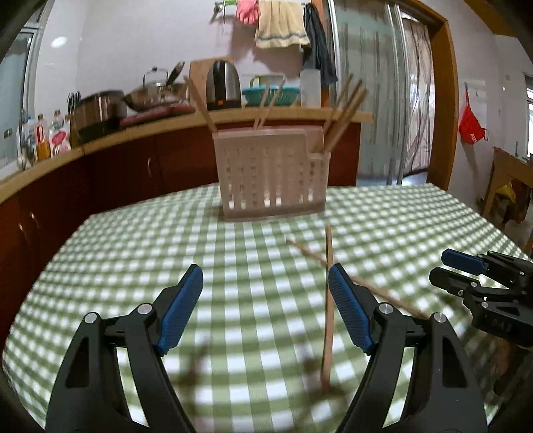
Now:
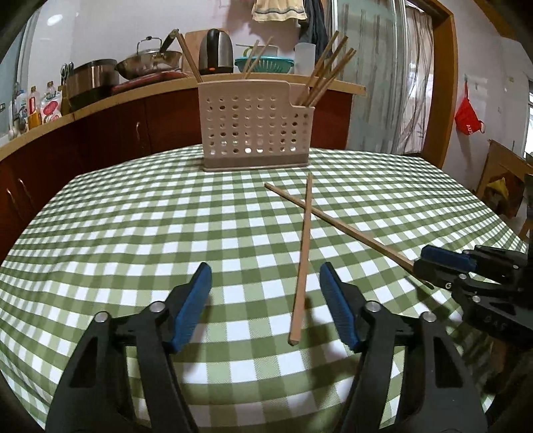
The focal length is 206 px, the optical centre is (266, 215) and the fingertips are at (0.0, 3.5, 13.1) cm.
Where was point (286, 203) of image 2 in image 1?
[309, 261]
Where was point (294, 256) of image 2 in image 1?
[321, 320]
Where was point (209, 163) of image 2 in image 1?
[228, 215]
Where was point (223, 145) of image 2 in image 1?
[242, 197]
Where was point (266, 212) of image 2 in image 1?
[291, 272]
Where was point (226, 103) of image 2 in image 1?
[244, 155]
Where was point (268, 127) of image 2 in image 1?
[286, 178]
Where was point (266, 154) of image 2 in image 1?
[285, 205]
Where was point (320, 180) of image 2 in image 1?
[339, 229]
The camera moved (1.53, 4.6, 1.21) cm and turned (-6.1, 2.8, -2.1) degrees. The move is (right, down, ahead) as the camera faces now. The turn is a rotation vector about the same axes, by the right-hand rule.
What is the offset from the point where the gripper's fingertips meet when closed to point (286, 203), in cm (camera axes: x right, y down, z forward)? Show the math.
In image 1: (309, 261)
Lens distortion: small
With the camera's turn undone = (309, 261) rotated by (6.1, -2.8, 2.1) degrees = (297, 239)
Disparity in y = 239 - 203 = 36 px
Pixels from centre = 239 - 215 = 24 px
Depth = (focal length × move down - pixels from centre × move ahead) / disparity = (206 × 4.6 - 24 × 1.21) / 36 = (947.6 - 29.04) / 36 = 918.56 / 36 = 25.5 cm
Right of the camera = (x - centre x) × depth / focal length = (286 - 266) × 25.5 / 206 = 2.5 cm
Down from the camera = (y - centre y) × depth / focal length = (203 - 215) × 25.5 / 206 = -1.5 cm
From the fingertips = (right, down, depth) - fingertips = (2.5, -1.5, 25.5) - (0.0, 3.5, 13.1) = (2.5, -5.0, 12.4) cm
Between the fingers? no
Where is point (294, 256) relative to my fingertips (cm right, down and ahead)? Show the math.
In image 1: (321, 320)
Lens distortion: too large to triangulate
Depth ≈ 17.4 cm
Right of the camera ≈ 2.5 cm
Down from the camera ≈ 3.6 cm
From the fingertips = (right, down, depth) - fingertips = (2.5, 3.6, 17.4) - (0.0, 3.5, 13.1) = (2.5, 0.1, 4.3) cm
Between the fingers? no
